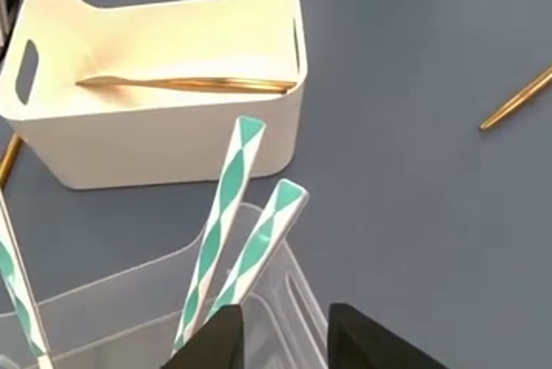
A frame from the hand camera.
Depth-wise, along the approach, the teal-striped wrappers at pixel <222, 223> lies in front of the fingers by 13 centimeters.
